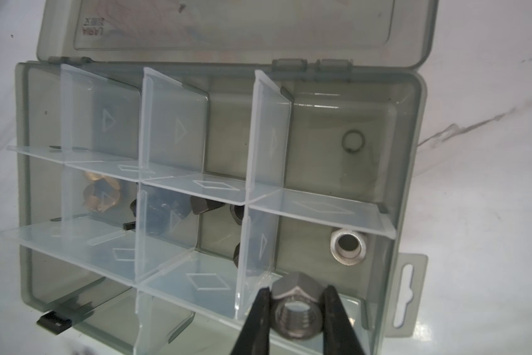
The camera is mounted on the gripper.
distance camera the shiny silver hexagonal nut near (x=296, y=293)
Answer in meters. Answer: Depth: 0.088 metres.
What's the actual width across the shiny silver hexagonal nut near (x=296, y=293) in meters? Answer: I'd say 0.021 metres.
